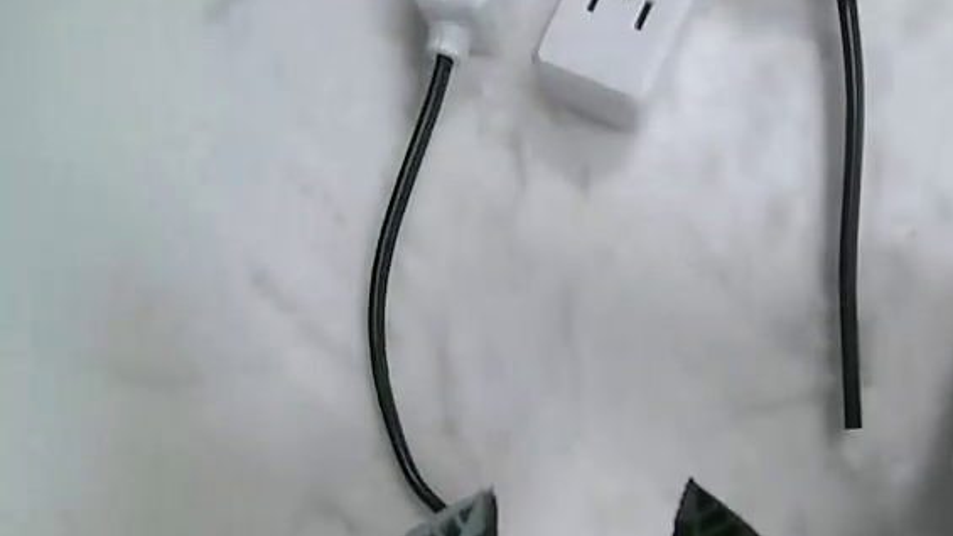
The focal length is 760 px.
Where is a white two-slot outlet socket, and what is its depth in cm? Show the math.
Position in the image: (616, 27)
Edge pixels: (560, 4), (671, 53)
Size in pixels = sqrt((671 - 560)^2 + (53 - 4)^2) = 121 px
Real size ≈ 2.8 cm
Distance = focal length * real size / size in pixels = 760 * 2.8 / 121 = 17.6 cm
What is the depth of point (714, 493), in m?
0.177
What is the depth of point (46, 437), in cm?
21.0
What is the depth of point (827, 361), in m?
0.176
